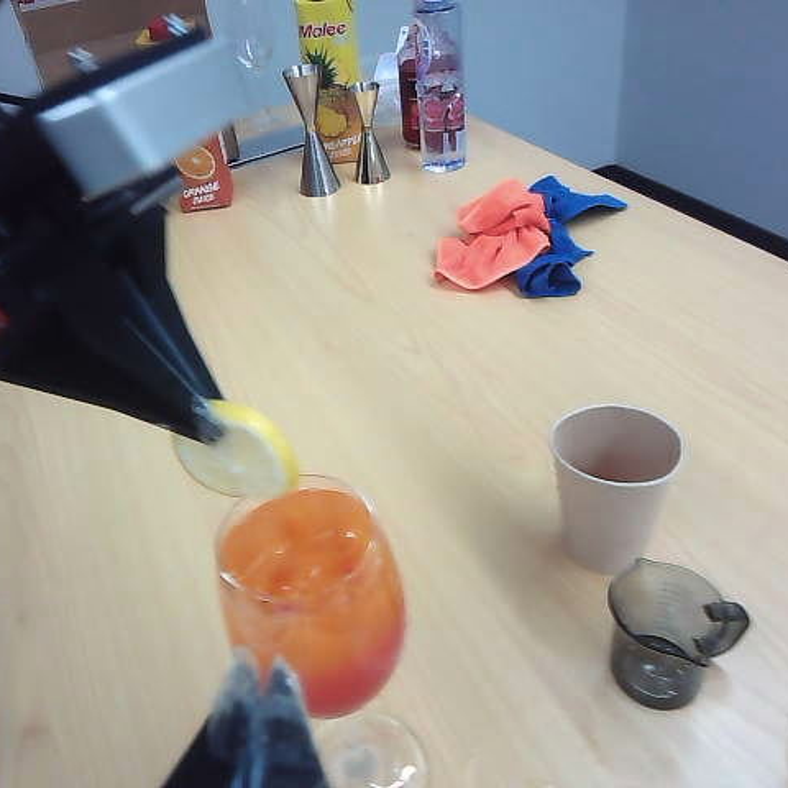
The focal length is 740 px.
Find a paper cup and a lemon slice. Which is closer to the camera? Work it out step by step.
Paper cup: pixel (618, 452), depth ≈ 49.1 cm
Lemon slice: pixel (250, 460), depth ≈ 28.8 cm
Depths: 28.8 < 49.1
Closer: lemon slice
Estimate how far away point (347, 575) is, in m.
0.28
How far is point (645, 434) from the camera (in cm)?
47.5
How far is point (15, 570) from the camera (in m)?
0.57
